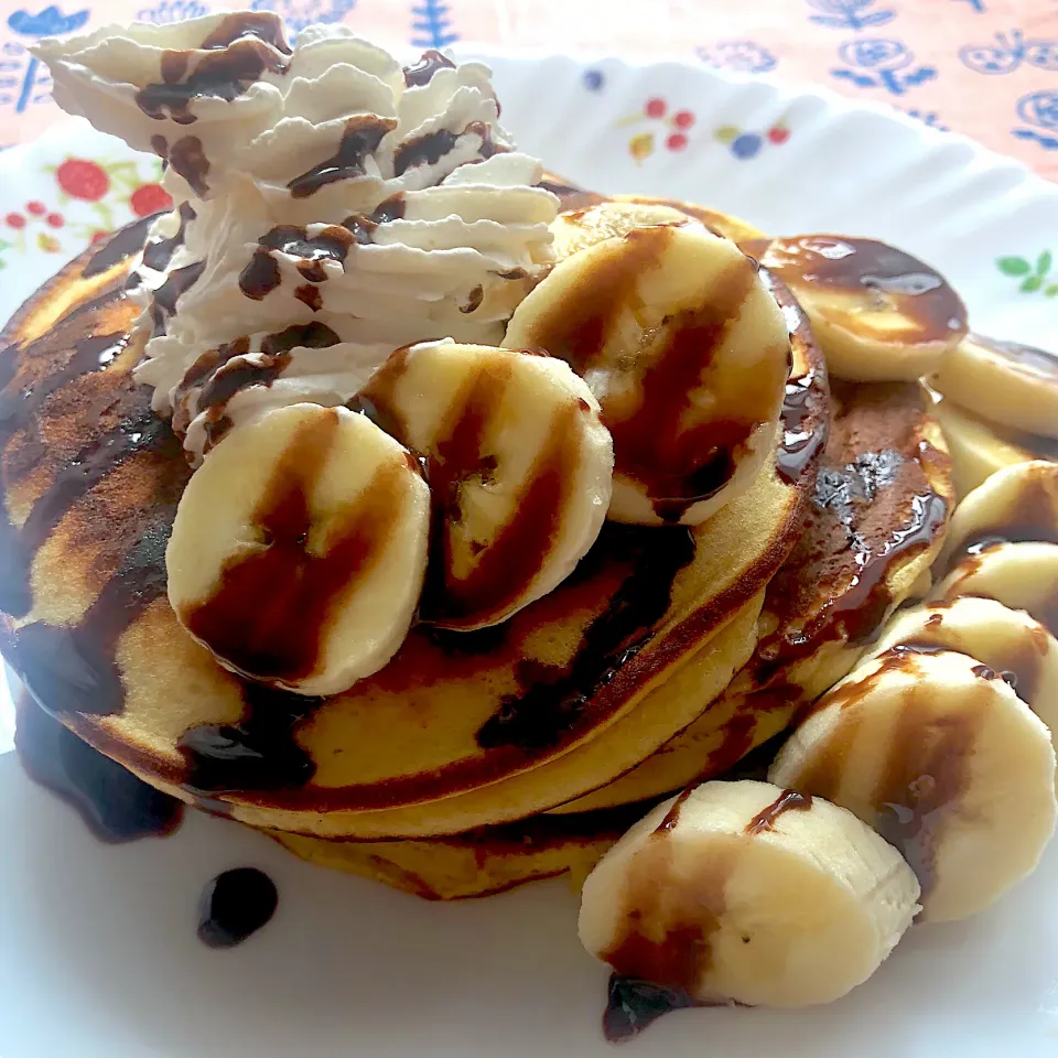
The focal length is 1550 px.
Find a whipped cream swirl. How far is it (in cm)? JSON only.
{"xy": [305, 206], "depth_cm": 19.8}
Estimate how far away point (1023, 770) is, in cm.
18.9
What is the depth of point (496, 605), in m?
0.179
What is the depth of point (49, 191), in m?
0.286
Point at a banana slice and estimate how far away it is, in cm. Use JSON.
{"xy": [747, 899], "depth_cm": 18.4}
